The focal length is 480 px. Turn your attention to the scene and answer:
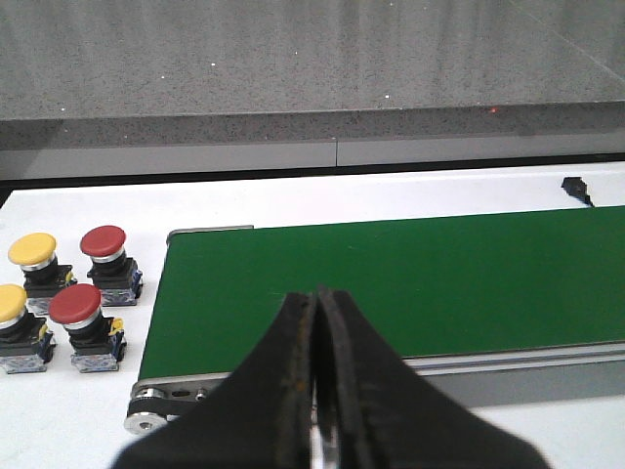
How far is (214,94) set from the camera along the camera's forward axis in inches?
23.84

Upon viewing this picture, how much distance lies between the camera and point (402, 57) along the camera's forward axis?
2.310ft

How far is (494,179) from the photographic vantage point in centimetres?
62.6

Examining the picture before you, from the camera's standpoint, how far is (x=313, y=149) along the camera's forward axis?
2.014 ft

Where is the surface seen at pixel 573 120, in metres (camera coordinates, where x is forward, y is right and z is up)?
(0.606, 0.326, 0.116)

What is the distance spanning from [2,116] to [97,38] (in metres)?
0.265

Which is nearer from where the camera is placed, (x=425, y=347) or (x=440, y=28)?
(x=425, y=347)

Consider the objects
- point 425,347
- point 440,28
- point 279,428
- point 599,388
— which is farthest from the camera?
point 440,28

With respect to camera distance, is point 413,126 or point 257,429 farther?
point 413,126

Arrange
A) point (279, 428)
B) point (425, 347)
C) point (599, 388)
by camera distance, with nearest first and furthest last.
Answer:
1. point (279, 428)
2. point (425, 347)
3. point (599, 388)

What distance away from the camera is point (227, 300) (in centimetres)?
37.9

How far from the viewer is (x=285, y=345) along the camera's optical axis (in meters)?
0.088

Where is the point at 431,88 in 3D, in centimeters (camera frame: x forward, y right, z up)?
(61.8, 15.1, 16.0)

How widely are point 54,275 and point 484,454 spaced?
456mm

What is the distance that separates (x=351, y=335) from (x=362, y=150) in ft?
1.778

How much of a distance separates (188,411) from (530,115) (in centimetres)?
62.0

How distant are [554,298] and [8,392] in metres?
0.441

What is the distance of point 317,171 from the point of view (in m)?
0.639

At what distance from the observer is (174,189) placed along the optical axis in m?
0.612

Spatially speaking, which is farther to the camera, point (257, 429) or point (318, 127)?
point (318, 127)

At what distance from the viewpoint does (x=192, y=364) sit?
332mm

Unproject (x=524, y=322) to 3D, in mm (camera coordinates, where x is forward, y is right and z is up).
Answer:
(358, 157, -82)

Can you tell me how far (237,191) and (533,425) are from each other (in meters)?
0.403
